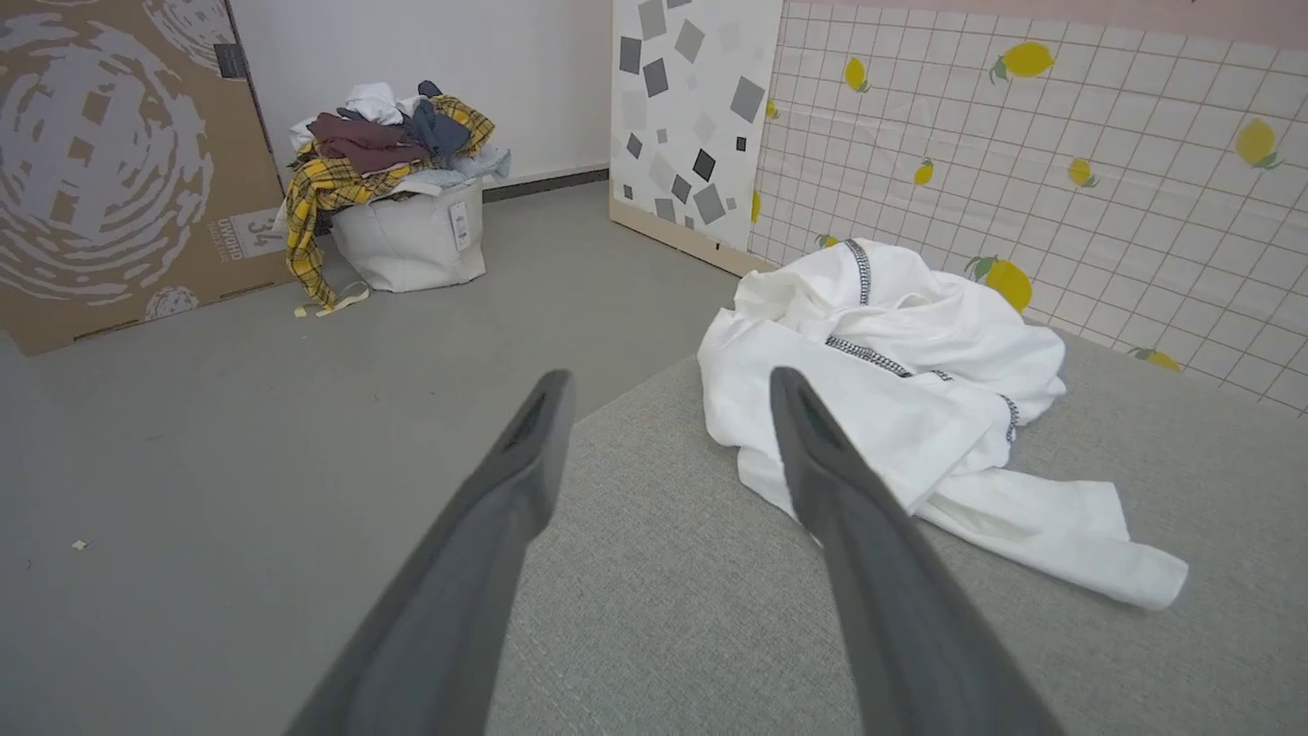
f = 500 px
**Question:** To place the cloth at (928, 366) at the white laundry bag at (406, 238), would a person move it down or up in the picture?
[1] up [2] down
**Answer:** 1

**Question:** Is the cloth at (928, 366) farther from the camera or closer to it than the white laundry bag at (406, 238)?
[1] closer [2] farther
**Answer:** 1

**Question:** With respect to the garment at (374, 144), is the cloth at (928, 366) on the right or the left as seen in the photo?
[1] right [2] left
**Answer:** 1

